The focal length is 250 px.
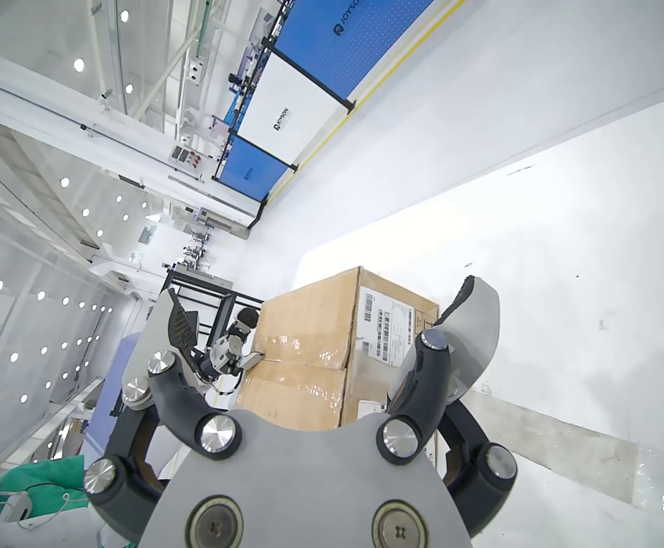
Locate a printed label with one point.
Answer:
[388, 323]

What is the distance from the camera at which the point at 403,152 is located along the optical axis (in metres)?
1.745

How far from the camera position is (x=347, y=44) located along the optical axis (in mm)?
2191

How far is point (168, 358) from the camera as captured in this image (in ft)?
0.265

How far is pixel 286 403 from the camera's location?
33.5 cm

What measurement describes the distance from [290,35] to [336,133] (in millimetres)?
1125

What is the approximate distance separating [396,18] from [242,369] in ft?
9.304

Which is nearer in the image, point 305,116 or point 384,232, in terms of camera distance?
point 384,232

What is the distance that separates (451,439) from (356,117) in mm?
3225

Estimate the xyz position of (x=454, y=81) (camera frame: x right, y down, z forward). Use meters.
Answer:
(0.911, -1.199, 1.501)

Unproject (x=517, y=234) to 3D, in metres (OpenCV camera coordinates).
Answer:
(0.263, -0.041, 0.303)

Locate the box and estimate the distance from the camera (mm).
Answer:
[310,337], 343 mm

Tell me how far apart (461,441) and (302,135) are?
3678 millimetres

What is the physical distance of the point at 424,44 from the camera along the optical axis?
197.5 cm

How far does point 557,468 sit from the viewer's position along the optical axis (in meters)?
0.196

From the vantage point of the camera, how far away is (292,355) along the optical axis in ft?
1.208

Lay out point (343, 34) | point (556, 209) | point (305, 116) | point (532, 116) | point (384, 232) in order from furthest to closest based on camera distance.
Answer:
point (305, 116)
point (343, 34)
point (532, 116)
point (384, 232)
point (556, 209)

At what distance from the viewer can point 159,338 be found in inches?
3.60

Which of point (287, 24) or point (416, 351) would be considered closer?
point (416, 351)
